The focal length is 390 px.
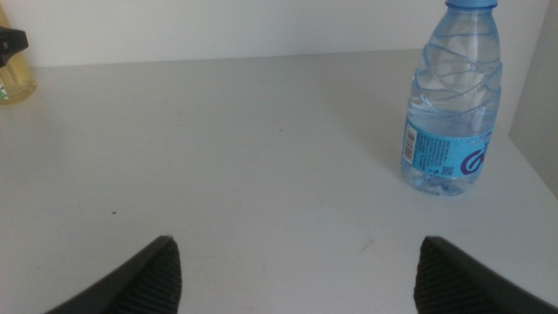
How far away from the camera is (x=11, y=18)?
58.8 cm

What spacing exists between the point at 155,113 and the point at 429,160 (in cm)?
32.5

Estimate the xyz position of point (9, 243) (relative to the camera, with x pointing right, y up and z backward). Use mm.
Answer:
(-218, -71, -319)

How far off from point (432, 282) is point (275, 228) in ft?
0.71

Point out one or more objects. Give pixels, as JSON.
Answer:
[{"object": "clear water bottle", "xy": [453, 100]}]

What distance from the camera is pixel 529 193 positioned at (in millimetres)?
338

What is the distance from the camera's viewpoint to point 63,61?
0.63 meters

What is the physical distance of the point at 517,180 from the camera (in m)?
0.35

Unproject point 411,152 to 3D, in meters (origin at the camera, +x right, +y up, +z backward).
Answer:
(0.108, 0.003, -0.323)

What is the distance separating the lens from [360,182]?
360mm

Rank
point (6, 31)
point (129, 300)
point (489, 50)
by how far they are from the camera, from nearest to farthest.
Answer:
point (129, 300) → point (489, 50) → point (6, 31)

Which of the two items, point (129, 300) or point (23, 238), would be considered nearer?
point (129, 300)

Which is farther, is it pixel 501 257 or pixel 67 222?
pixel 67 222

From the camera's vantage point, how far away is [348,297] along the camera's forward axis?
0.26 m

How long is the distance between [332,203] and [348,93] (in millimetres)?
209

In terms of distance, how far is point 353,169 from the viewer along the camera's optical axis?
37.5cm

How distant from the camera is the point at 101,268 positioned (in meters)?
0.29

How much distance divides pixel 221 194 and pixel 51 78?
40.1cm
